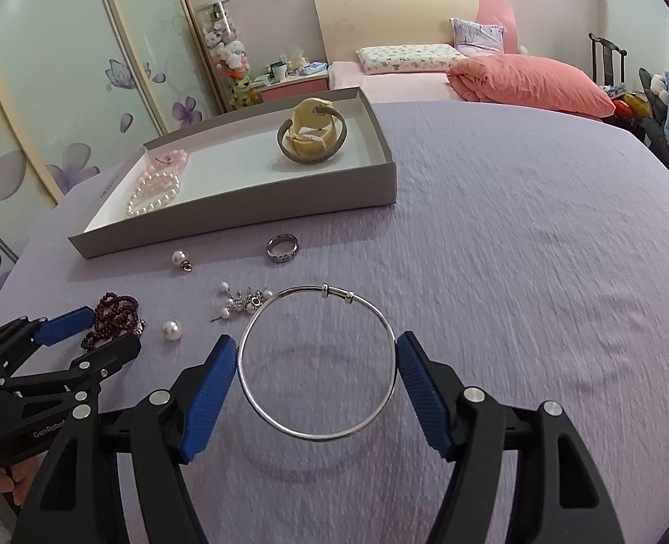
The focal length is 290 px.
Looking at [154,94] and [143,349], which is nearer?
[143,349]

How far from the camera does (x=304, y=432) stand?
0.119m

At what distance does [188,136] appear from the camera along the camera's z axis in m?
0.339

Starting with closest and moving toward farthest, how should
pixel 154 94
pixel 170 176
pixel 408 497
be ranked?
pixel 408 497, pixel 170 176, pixel 154 94

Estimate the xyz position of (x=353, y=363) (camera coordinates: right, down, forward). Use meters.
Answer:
(0.009, 0.045, 0.137)

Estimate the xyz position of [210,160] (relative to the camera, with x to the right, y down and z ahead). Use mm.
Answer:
(-145, -131, 304)

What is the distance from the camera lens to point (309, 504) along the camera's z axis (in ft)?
0.315

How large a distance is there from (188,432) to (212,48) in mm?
2179

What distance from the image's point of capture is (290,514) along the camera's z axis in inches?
3.69

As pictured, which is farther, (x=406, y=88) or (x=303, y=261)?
(x=406, y=88)

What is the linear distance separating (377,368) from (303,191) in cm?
12.2

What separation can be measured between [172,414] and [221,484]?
0.242ft

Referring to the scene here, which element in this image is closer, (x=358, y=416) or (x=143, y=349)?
(x=358, y=416)

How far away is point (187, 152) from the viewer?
33.4 centimetres

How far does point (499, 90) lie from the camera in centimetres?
76.8

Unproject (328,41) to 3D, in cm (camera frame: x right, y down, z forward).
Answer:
(-1.7, -155.8, 152.6)

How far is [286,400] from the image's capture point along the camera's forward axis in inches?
5.09

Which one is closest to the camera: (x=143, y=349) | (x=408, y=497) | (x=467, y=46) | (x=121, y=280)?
(x=408, y=497)

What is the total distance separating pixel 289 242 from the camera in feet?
0.644

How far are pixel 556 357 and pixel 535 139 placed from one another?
0.261 m

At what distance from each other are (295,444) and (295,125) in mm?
283

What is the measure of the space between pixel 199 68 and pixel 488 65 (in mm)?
1830

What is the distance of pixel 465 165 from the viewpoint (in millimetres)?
227
